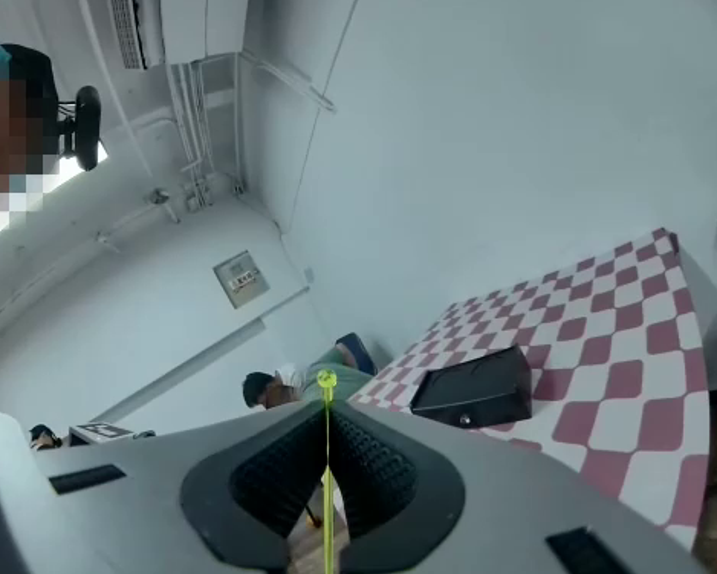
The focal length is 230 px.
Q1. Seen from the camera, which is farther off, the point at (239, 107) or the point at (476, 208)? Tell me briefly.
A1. The point at (239, 107) is farther.

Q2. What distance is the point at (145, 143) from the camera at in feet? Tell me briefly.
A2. 4.6 ft, roughly.

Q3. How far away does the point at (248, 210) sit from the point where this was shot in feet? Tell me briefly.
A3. Depth: 8.8 ft.

